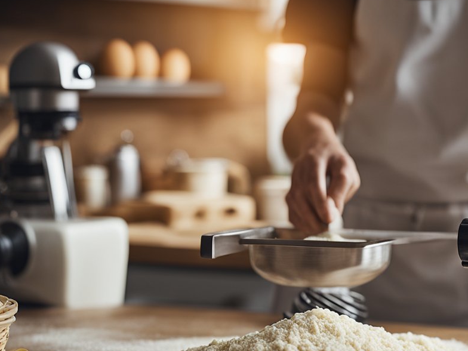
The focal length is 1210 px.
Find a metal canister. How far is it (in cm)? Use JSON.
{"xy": [124, 171], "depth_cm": 249.0}
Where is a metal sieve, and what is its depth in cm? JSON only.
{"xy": [363, 253], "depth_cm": 142.7}
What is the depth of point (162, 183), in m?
2.574
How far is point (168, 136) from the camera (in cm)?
274.2
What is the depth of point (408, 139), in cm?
169.6
